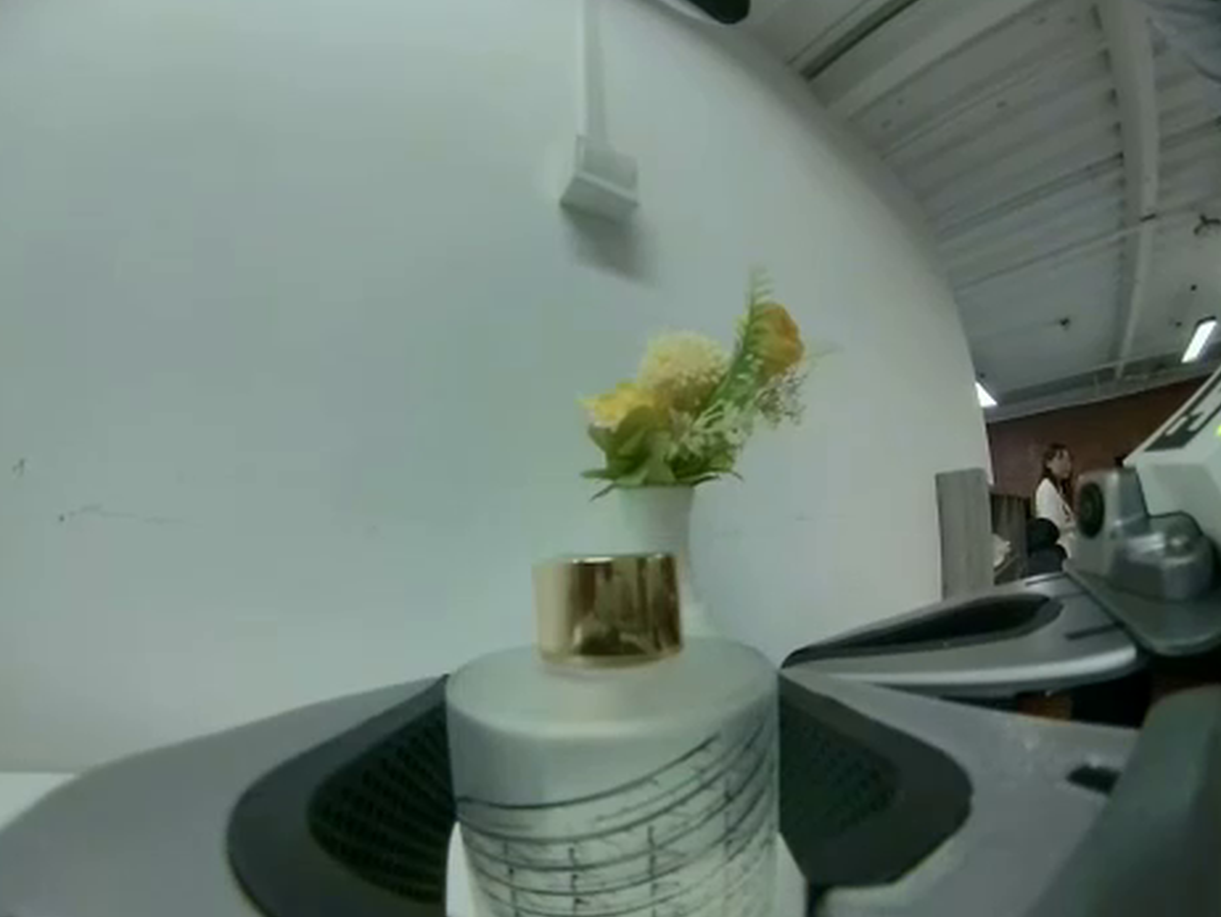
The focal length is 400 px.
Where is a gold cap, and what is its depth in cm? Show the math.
Pixel: (601, 609)
Edge pixels: (606, 555), (609, 661)
Apparent span = sqrt((609 - 606)**2 + (661 - 555)**2) = 106 px
True span ~ 2.1 cm
Distance from the camera = focal length * true span / apparent span = 400 * 2.1 / 106 = 7.9 cm
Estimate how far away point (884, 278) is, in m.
0.86
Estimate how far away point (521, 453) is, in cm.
32.9
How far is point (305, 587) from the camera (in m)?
0.23
